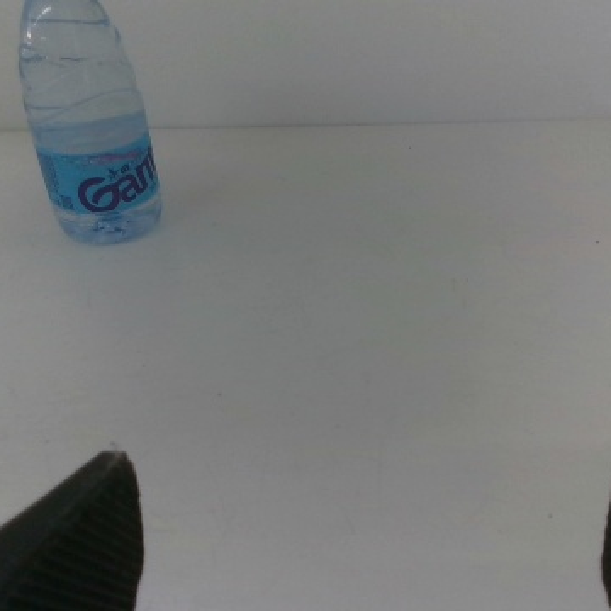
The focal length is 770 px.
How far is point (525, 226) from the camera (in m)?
0.48
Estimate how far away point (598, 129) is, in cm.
59.8
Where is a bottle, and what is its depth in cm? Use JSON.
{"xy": [82, 94], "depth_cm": 42.5}
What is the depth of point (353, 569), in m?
0.28
